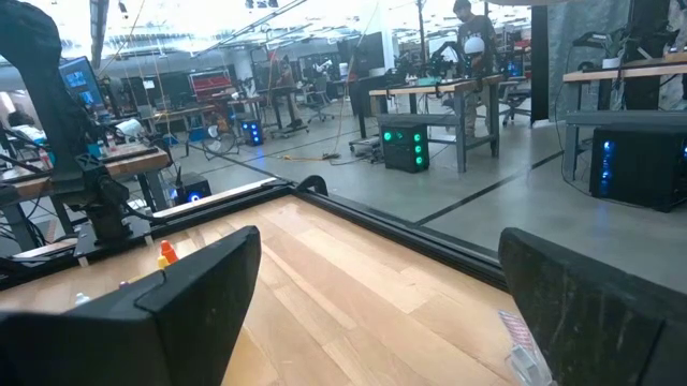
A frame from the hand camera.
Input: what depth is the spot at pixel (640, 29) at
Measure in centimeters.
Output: Roughly 226.0 cm
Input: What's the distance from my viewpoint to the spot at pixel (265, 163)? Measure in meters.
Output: Roughly 3.986 m
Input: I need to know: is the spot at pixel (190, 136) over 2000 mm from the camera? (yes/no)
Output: Yes
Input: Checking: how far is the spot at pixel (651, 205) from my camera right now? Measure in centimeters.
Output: Roughly 211.3 cm
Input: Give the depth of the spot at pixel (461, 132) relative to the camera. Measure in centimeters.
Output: Roughly 310.6 cm
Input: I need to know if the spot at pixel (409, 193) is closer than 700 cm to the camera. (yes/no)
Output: Yes
